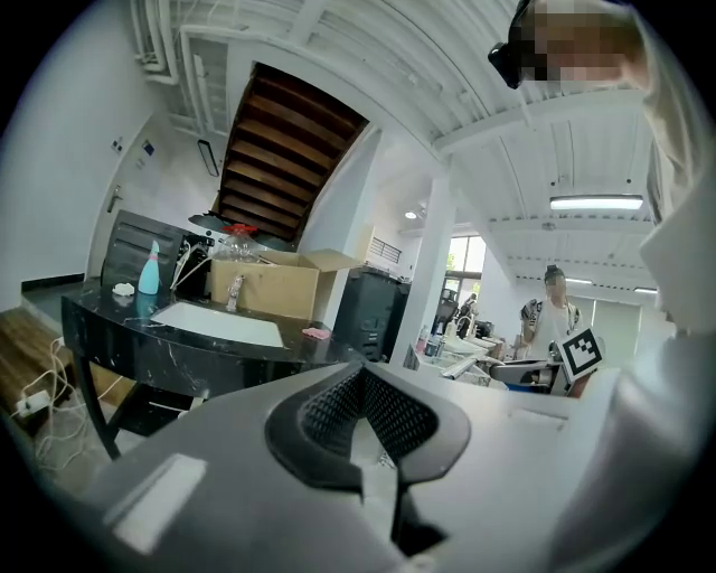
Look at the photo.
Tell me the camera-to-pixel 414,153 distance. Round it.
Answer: 1.5 meters.
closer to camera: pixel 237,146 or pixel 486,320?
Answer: Pixel 237,146.
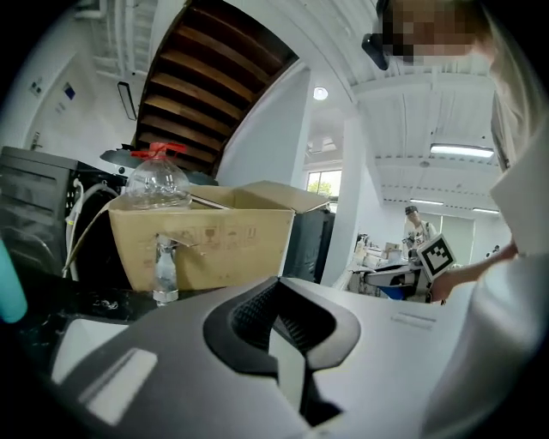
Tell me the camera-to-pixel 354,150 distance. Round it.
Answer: 1.3 meters.
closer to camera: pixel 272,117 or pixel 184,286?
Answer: Pixel 184,286.
